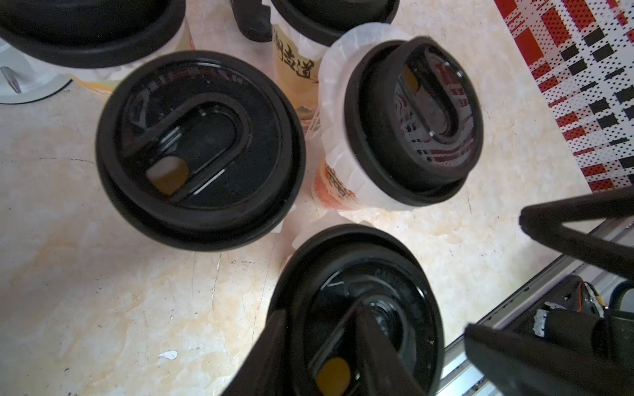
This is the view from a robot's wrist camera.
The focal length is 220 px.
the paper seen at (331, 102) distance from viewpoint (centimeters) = 12.5
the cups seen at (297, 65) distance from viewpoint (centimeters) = 16.1
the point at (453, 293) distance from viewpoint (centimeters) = 30.8
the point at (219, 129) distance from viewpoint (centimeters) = 9.5
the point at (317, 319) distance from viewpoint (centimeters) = 9.0
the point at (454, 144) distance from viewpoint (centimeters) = 11.4
